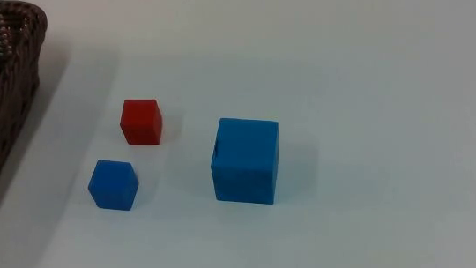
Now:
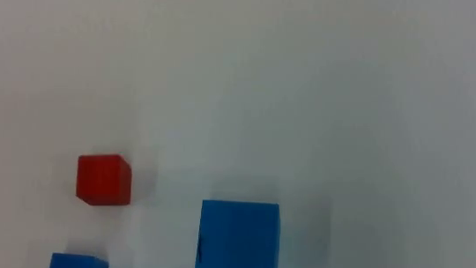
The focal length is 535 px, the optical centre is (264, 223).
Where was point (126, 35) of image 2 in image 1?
[165, 47]
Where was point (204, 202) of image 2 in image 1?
[221, 119]
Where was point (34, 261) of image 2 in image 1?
[78, 179]
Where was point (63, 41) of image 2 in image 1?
[118, 49]
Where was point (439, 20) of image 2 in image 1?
[401, 46]
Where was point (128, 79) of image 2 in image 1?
[164, 72]
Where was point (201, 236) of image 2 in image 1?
[218, 140]
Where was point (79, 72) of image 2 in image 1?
[128, 67]
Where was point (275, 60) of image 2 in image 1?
[278, 65]
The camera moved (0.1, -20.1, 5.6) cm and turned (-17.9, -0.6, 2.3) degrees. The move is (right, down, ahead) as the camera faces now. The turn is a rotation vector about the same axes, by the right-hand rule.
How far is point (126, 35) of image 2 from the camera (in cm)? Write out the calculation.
Same point in image 1: (165, 47)
Lens distortion: small
Without the rotation = (165, 47) rotated by (17.9, 0.6, -2.3) degrees = (142, -161)
Disparity in y = -161 - 35 = -196 px
Pixels from centre = -161 - 223 = -384 px
Depth = (focal length · move down - pixels from centre · move ahead) / disparity = (535 · (-20.1) - (-384) · 5.6) / (-196) = (-10753.5 - (-2150.4)) / (-196) = -8603.1 / (-196) = 43.9 cm
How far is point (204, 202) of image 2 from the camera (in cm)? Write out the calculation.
Same point in image 1: (221, 119)
Lens distortion: small
Without the rotation = (221, 119) rotated by (17.9, 0.6, -2.3) degrees = (214, -70)
Disparity in y = -70 - 202 = -272 px
Pixels from centre = -70 - 223 = -293 px
Depth = (focal length · move down - pixels from centre · move ahead) / disparity = (535 · (-20.1) - (-293) · 5.6) / (-272) = (-10753.5 - (-1640.8)) / (-272) = -9112.7 / (-272) = 33.5 cm
